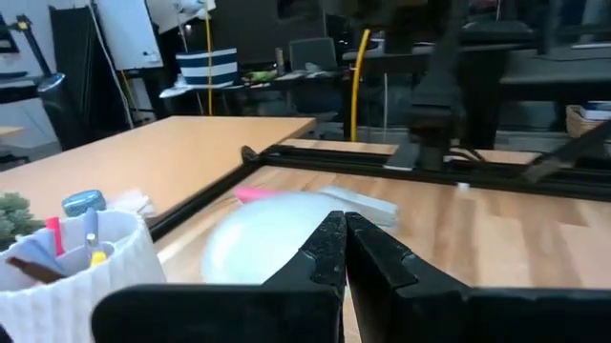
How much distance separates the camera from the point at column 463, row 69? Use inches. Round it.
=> About 29 inches.
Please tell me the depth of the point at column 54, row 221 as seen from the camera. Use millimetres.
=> About 294 millimetres.
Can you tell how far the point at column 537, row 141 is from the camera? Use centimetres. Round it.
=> About 268 centimetres.
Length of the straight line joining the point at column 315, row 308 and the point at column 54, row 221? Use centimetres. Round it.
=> About 36 centimetres.
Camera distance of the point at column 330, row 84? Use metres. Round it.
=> About 2.15 metres.
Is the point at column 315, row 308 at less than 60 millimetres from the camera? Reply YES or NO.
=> YES.
